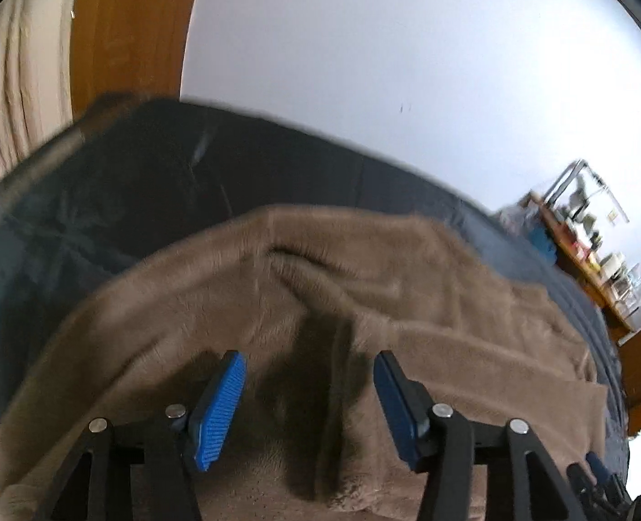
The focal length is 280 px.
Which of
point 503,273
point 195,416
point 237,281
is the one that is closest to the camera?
point 195,416

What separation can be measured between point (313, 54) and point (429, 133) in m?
0.728

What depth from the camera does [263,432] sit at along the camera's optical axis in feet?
0.343

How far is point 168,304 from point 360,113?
1456mm

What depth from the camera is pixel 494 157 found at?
133.3cm

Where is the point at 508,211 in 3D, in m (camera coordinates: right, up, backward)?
(1.213, 0.339, -1.505)

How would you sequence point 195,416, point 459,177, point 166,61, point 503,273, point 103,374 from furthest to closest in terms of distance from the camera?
point 459,177
point 166,61
point 503,273
point 103,374
point 195,416

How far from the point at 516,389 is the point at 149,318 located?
0.794 feet

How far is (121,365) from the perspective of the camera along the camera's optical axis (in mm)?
97

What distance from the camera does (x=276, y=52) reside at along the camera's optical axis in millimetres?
1111

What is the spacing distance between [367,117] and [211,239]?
1428 mm

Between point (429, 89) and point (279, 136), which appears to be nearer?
point (279, 136)

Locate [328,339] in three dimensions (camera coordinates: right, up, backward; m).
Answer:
(0.004, -0.041, -0.142)

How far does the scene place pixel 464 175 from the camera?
4.765 feet

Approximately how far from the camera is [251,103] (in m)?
1.325

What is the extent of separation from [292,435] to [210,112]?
36.7 cm

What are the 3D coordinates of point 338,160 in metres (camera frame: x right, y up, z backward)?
(0.023, 0.122, -0.329)

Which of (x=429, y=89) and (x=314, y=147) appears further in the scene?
(x=429, y=89)

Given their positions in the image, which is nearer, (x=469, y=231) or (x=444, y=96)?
(x=469, y=231)

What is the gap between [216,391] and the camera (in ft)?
0.260

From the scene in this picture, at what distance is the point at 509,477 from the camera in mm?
44

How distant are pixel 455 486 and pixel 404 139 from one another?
5.147 feet

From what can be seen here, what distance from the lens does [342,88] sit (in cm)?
123.2
